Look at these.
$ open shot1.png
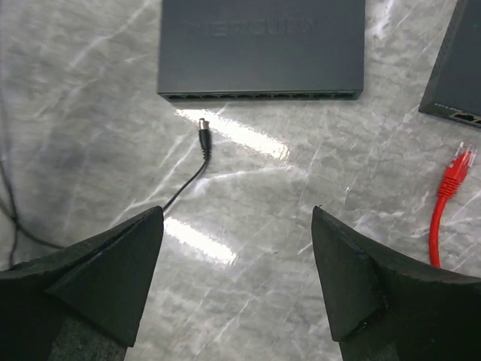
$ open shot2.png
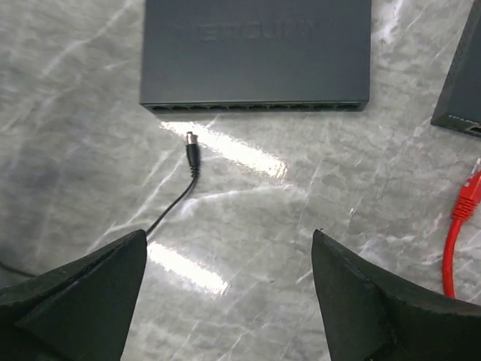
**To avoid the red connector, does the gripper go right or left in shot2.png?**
Left.

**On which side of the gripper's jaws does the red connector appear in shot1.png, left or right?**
Right.

